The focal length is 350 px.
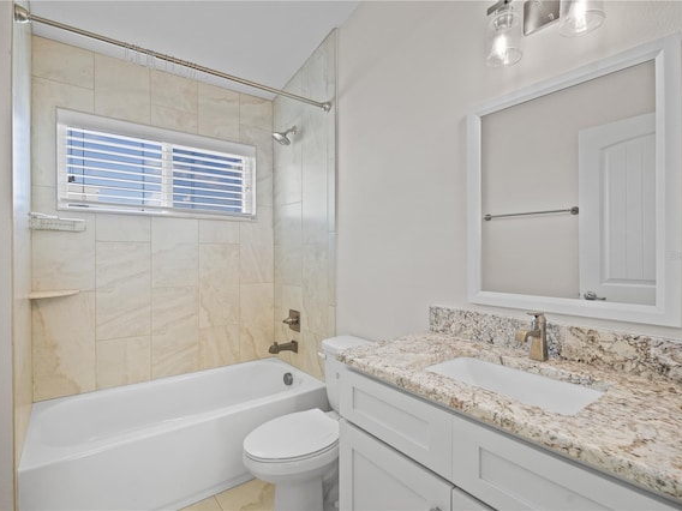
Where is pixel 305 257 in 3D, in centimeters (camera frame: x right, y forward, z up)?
(-26, 250, -1)

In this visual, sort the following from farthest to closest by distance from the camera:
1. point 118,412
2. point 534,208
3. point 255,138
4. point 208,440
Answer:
point 255,138, point 118,412, point 208,440, point 534,208

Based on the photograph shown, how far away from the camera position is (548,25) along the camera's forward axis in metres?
1.17

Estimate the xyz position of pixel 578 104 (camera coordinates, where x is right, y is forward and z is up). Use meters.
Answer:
(0.74, 1.13, 0.47)

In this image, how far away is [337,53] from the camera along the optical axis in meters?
2.17

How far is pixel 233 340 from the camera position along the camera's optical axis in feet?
8.91

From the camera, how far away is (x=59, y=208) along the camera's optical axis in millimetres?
2075

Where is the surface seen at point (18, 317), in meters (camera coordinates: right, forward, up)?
(-1.32, 1.39, -0.25)

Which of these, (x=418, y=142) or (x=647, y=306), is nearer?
(x=647, y=306)

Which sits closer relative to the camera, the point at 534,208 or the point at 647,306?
the point at 647,306

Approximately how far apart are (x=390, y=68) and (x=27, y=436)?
2.57m

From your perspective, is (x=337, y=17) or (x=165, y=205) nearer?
(x=337, y=17)

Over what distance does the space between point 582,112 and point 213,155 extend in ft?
7.80

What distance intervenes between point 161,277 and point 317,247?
111cm

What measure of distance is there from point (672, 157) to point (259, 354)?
267 centimetres

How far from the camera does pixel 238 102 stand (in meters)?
2.73

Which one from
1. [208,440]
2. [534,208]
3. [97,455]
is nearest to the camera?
[534,208]

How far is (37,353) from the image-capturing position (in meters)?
2.01

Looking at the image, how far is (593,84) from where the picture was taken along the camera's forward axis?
3.58 ft

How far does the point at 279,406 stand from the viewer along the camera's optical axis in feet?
6.80

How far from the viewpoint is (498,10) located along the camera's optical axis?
125 cm

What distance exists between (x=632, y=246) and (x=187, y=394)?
257 cm

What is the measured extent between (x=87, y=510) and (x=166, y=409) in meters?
0.84
